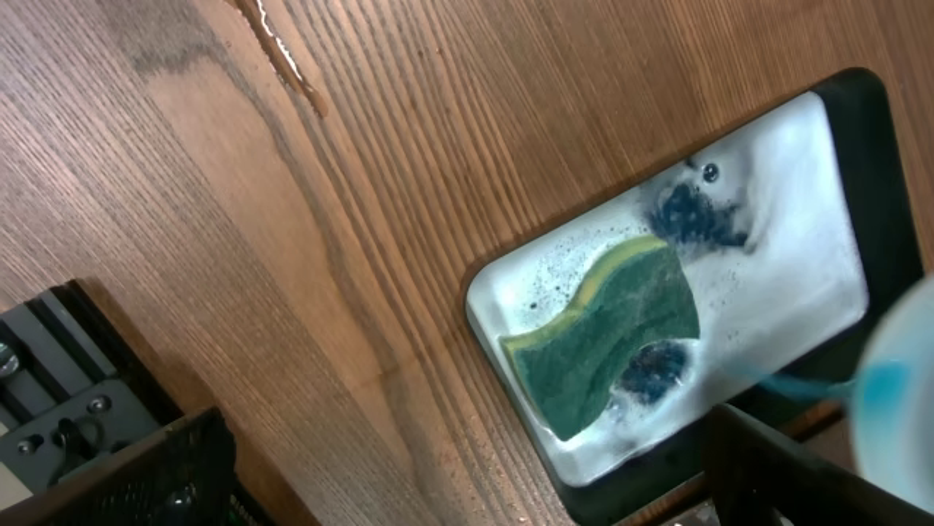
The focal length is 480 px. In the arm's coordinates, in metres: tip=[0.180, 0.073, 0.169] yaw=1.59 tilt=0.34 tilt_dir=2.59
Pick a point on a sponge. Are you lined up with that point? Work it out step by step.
Sponge: at (631, 309)
Going straight down, the gripper lands at: (406, 268)
Gap right in the picture ≈ 0.123 m
Gap up in the picture ≈ -0.020 m
Picture right, in the arm's axes = (cos(yaw), sin(yaw)) = (cos(1.59), sin(1.59)) = (-0.019, 1.000)
Picture up, in the arm's axes = (-sin(yaw), cos(yaw)) = (-1.000, -0.019)
Move = gap right · picture right + gap up · picture up = 0.123 · (-0.019, 1.000) + (-0.020) · (-1.000, -0.019) = (0.018, 0.123) m
New position = tip + move = (0.180, 0.073) + (0.018, 0.123) = (0.198, 0.196) m
Distance to move = √(0.018² + 0.123²) = 0.124 m
Lined up (within 0.02 m)? 0.124 ≥ 0.02, so no
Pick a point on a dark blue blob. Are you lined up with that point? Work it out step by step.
Dark blue blob: at (686, 219)
Going straight down, the gripper lands at: (406, 268)
Gap right in the picture ≈ 0.173 m
Gap up in the picture ≈ 0.028 m
Picture right, in the arm's axes = (cos(yaw), sin(yaw)) = (cos(1.59), sin(1.59)) = (-0.019, 1.000)
Picture up, in the arm's axes = (-sin(yaw), cos(yaw)) = (-1.000, -0.019)
Move = gap right · picture right + gap up · picture up = 0.173 · (-0.019, 1.000) + 0.028 · (-1.000, -0.019) = (-0.031, 0.172) m
New position = tip + move = (0.180, 0.073) + (-0.031, 0.172) = (0.149, 0.245) m
Distance to move = √((-0.031)² + 0.172²) = 0.175 m
Lined up (within 0.02 m)? 0.175 ≥ 0.02, so no
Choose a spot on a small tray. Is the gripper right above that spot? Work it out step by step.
Small tray: at (796, 243)
Going straight down, the gripper lands at: (406, 268)
Gap right in the picture ≈ 0.255 m
Gap up in the picture ≈ 0.012 m
Picture right, in the arm's axes = (cos(yaw), sin(yaw)) = (cos(1.59), sin(1.59)) = (-0.019, 1.000)
Picture up, in the arm's axes = (-sin(yaw), cos(yaw)) = (-1.000, -0.019)
Move = gap right · picture right + gap up · picture up = 0.255 · (-0.019, 1.000) + 0.012 · (-1.000, -0.019) = (-0.017, 0.255) m
New position = tip + move = (0.180, 0.073) + (-0.017, 0.255) = (0.163, 0.328) m
Distance to move = √((-0.017)² + 0.255²) = 0.256 m
Lined up (within 0.02 m)? 0.256 ≥ 0.02, so no
